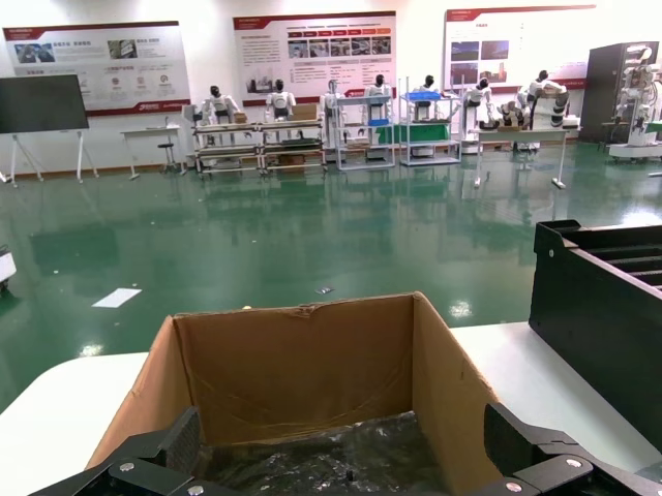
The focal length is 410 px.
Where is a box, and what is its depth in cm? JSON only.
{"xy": [270, 374], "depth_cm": 40.0}
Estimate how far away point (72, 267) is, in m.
3.168
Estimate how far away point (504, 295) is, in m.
2.371
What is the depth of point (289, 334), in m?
0.388
